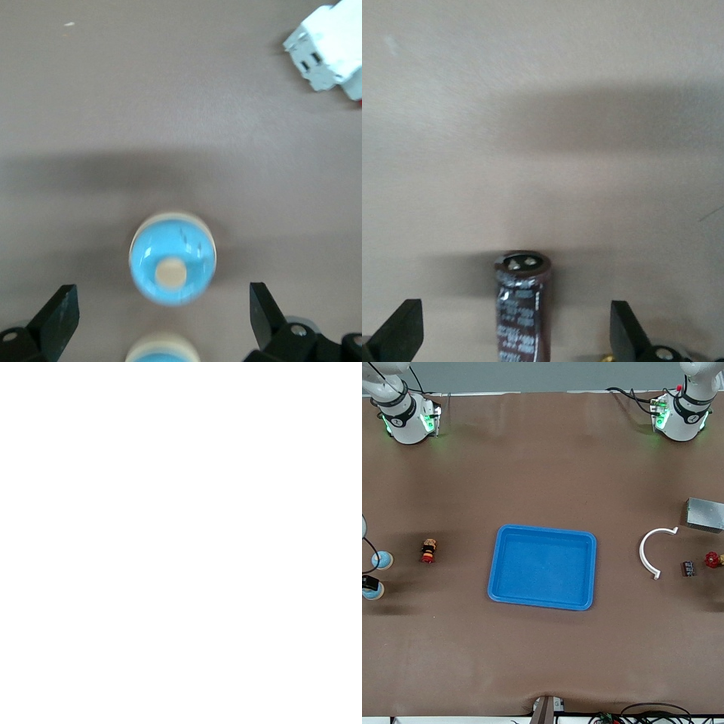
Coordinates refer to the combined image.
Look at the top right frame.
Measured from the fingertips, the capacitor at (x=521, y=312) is 0.9 centimeters away.
